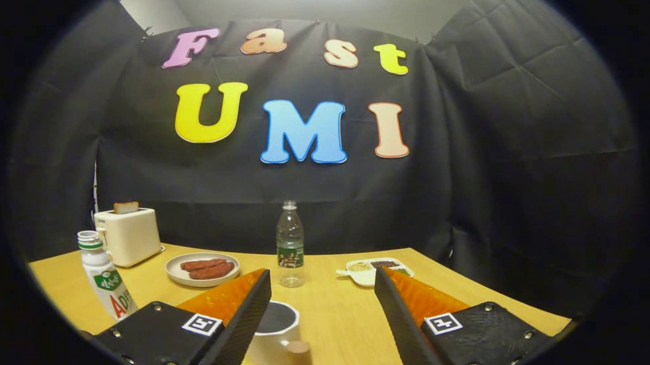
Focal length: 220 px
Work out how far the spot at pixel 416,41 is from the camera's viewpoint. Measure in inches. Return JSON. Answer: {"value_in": 42.1}
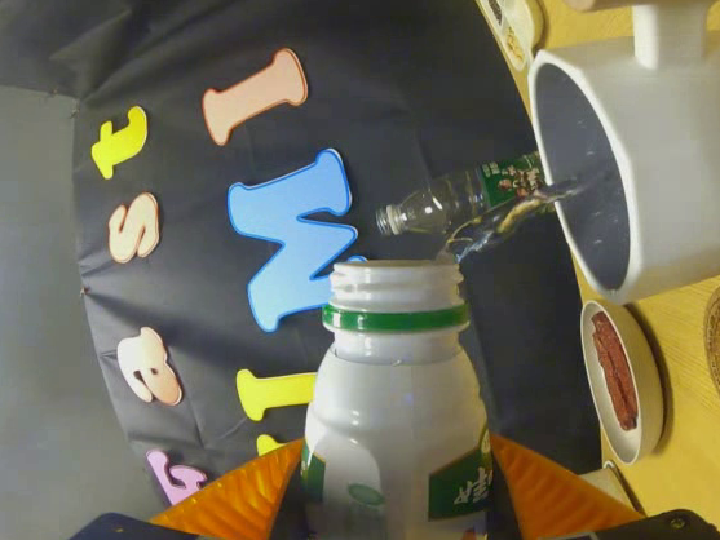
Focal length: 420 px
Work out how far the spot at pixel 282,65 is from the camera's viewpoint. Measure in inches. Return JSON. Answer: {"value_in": 35.2}
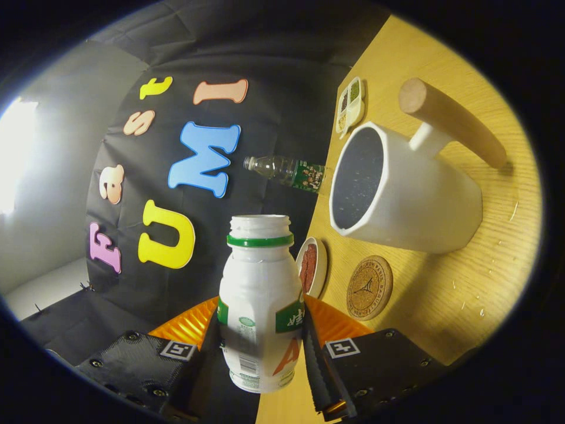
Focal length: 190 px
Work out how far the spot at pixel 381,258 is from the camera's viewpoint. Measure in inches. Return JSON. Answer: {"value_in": 7.1}
